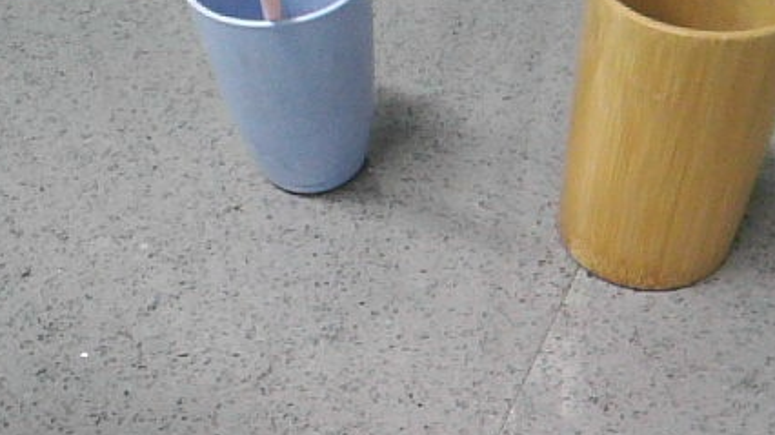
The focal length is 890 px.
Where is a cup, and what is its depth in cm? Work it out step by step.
Location: (295, 75)
Opposite edges: (210, 59), (372, 53)
Size in pixels = sqrt((372 - 210)**2 + (59 - 53)**2) = 162 px
Physical size ~ 6.9 cm
Depth = focal length * physical size / size in pixels = 890 * 6.9 / 162 = 37.9 cm
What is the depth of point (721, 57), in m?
0.301
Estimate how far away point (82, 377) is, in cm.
37.7
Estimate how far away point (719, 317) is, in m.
0.388
